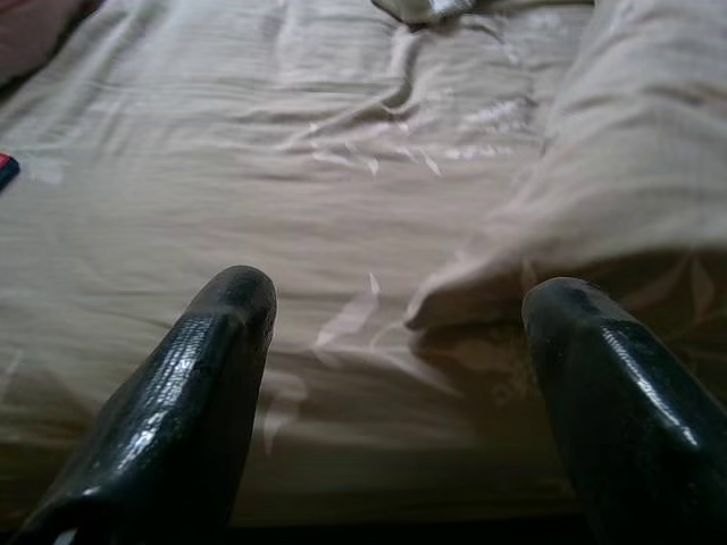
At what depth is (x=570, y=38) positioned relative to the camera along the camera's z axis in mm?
561

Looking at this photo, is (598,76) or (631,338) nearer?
(631,338)

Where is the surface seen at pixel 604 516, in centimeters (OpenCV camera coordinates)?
(3.6, 3.7, 7.0)

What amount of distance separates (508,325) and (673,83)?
201 millimetres

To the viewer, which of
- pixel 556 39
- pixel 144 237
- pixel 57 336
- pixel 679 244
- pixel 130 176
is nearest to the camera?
pixel 679 244

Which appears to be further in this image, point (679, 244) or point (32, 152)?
point (32, 152)

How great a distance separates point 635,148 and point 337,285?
21.3 centimetres

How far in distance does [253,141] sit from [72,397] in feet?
0.85

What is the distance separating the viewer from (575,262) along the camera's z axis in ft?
0.82

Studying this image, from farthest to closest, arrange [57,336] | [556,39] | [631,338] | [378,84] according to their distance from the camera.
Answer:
[556,39] → [378,84] → [57,336] → [631,338]

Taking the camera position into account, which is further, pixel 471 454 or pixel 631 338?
pixel 471 454

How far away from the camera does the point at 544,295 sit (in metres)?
0.10

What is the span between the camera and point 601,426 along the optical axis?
2.74 inches

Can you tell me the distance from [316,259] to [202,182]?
132 mm

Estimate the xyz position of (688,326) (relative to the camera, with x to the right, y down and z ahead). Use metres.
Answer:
(0.177, 0.029, 0.251)

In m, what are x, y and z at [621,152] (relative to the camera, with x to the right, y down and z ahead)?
(0.156, -0.075, 0.279)

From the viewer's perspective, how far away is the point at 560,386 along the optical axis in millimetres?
84

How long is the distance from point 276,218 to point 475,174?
185mm

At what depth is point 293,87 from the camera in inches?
18.89

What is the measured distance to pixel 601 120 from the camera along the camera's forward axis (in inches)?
12.17

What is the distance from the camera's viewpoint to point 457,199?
396 millimetres

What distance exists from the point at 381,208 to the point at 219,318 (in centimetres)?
32.1

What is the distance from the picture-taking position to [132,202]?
37.5 centimetres
